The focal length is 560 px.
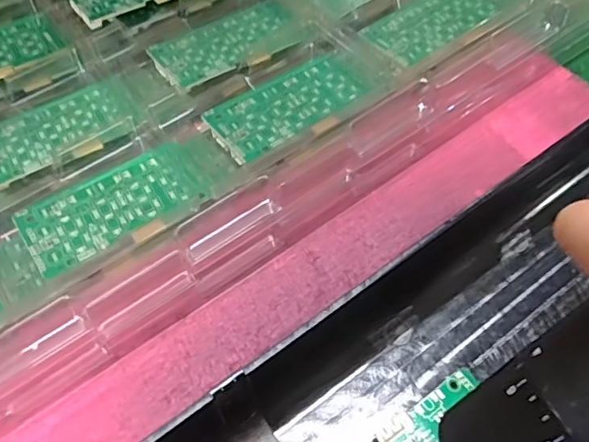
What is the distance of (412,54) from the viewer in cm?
33.5

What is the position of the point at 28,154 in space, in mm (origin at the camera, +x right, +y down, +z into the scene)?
(-146, -37, 301)

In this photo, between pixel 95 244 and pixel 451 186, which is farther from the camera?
pixel 451 186

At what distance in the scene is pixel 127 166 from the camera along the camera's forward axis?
299 millimetres

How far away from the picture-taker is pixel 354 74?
0.332 meters

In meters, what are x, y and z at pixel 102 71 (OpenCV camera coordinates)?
(-0.116, -0.090, 0.334)

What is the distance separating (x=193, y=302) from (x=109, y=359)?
0.155 feet

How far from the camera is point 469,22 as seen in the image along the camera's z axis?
0.354 m

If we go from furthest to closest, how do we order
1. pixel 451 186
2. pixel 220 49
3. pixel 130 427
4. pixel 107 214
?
pixel 220 49
pixel 451 186
pixel 107 214
pixel 130 427

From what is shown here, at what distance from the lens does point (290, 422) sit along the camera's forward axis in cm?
24.2

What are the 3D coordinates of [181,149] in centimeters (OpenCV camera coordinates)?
(-6.3, -4.0, 31.1)

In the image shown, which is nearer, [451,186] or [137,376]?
[137,376]

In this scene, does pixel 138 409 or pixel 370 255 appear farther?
pixel 370 255

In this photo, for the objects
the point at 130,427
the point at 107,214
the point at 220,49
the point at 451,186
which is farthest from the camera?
the point at 220,49

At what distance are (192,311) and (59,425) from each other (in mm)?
78

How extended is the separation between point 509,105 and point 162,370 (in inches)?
9.79

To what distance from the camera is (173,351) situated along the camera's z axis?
0.861 feet

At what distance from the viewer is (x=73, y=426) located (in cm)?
24.5

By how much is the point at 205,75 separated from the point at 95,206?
0.343ft

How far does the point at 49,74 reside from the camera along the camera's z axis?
34.4 cm

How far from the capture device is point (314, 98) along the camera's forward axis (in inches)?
12.71

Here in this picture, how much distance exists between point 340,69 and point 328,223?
9.9 cm

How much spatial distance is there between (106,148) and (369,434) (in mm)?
202
